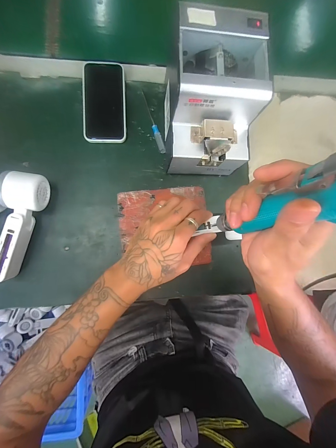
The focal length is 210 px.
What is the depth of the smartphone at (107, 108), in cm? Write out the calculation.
Edges: (102, 62), (104, 143)
True span across the view ≈ 14.6 cm
Apparent span = sqrt((104 - 102)^2 + (143 - 62)^2) = 81 px
Depth = focal length * true span / apparent span = 210 * 14.6 / 81 = 37.9 cm
